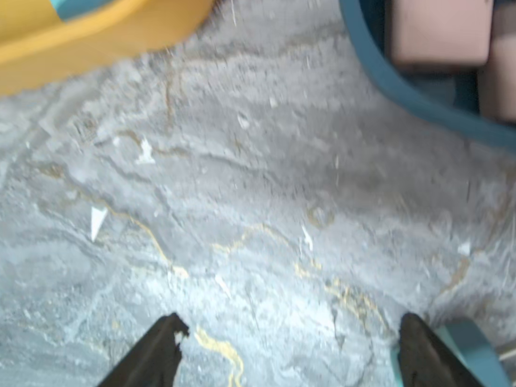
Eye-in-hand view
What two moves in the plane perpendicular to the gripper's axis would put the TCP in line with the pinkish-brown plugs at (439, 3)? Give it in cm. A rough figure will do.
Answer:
right 6 centimeters, then up 8 centimeters
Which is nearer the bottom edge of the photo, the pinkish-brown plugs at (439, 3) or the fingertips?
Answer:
the fingertips
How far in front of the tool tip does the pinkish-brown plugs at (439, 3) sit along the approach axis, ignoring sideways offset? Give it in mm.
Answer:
86 millimeters
